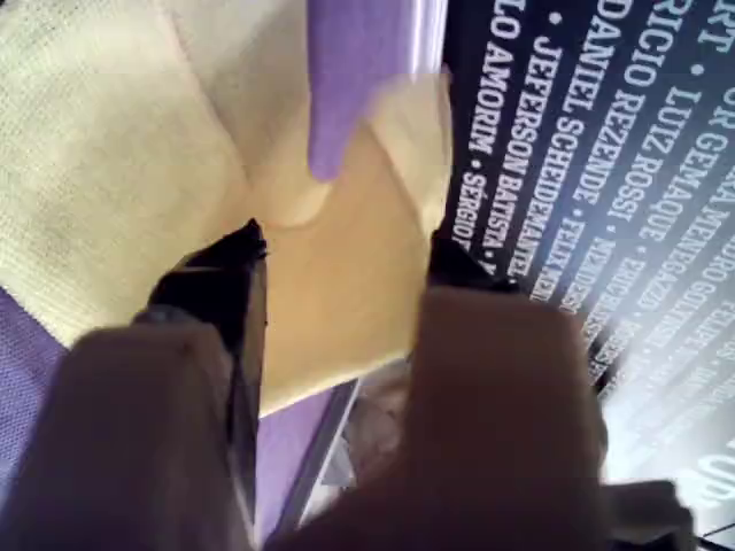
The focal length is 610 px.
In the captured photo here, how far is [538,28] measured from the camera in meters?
0.560

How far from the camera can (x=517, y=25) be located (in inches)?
22.33

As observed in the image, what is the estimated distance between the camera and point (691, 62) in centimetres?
53.0

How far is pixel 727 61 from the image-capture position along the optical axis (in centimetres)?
51.7

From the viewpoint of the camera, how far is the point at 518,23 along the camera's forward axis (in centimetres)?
56.4
